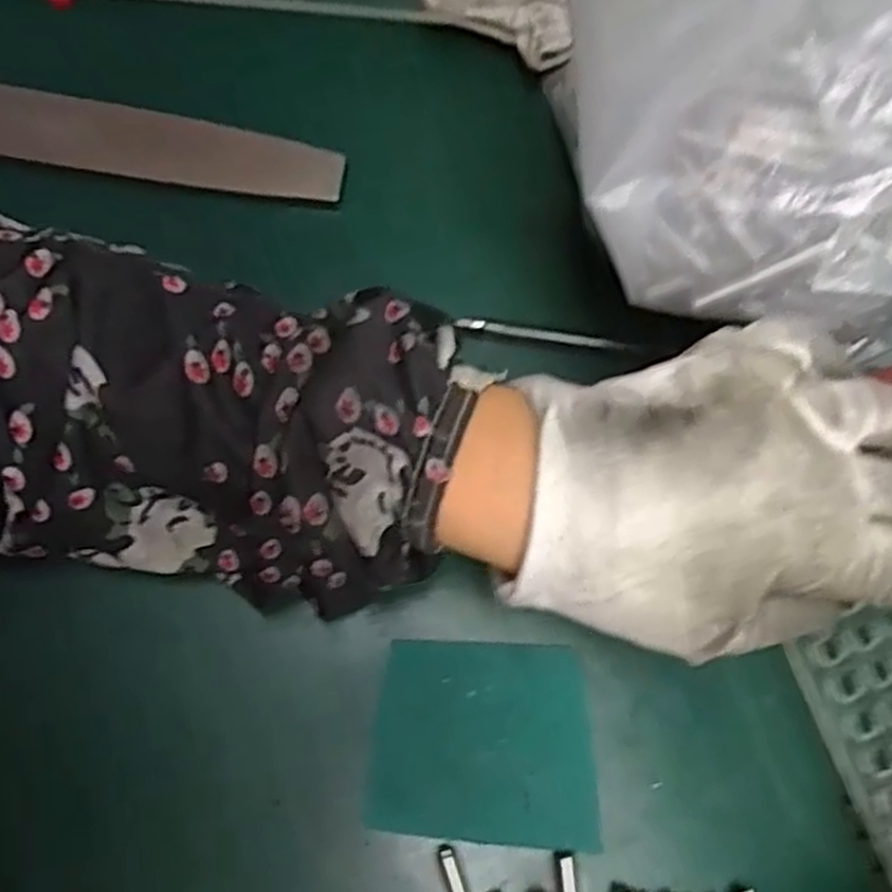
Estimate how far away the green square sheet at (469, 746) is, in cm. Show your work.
Opposite edges: (368, 764), (596, 764)
Real span: about 7.8 cm
Apparent span = 596 - 368 = 228 px
Focal length: about 810 px
Depth = focal length * real span / apparent span = 810 * 7.8 / 228 = 27.7 cm
